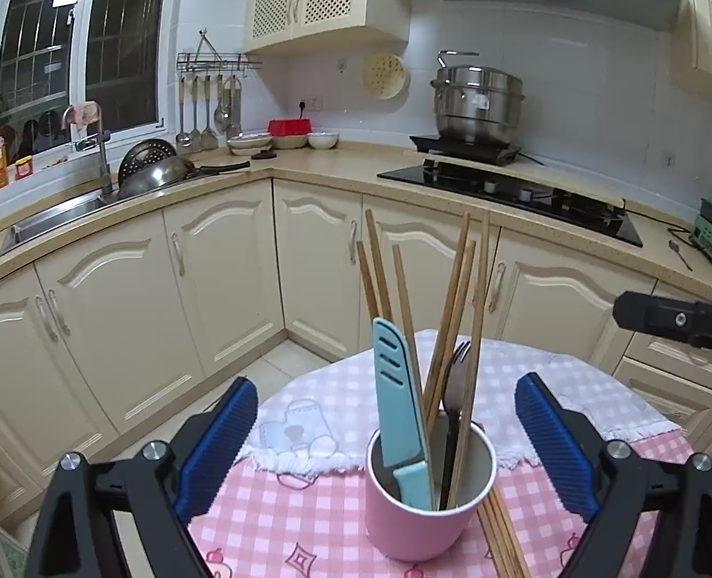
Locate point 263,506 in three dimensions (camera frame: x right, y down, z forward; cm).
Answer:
(-8.5, 19.0, 24.5)

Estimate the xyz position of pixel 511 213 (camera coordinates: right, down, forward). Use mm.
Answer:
(364, -179, 722)

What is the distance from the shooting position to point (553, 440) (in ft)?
0.256

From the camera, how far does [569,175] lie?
948mm

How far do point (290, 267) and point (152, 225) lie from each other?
574 mm

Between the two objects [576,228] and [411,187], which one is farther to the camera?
[411,187]

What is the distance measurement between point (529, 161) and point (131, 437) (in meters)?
1.770

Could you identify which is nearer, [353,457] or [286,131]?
[353,457]

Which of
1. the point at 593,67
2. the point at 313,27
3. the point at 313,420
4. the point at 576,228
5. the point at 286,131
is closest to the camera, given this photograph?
the point at 313,420

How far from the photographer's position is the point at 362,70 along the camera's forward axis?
133.1cm

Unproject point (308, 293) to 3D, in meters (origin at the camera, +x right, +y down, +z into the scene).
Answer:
(-0.182, 0.019, 1.300)

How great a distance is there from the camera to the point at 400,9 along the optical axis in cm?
103.3

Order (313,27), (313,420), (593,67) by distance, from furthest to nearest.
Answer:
(313,27) > (593,67) > (313,420)

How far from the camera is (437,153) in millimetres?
924

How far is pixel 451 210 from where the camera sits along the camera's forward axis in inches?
31.53

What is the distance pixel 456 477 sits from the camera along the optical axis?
0.190 meters

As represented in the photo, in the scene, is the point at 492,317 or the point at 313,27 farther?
the point at 313,27

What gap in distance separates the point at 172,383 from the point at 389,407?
1.145 metres

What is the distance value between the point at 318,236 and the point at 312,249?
0.070m

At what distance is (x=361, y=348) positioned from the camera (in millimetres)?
1237

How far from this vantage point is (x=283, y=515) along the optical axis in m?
0.239

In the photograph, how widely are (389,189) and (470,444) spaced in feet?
2.565

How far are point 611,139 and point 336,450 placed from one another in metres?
1.292
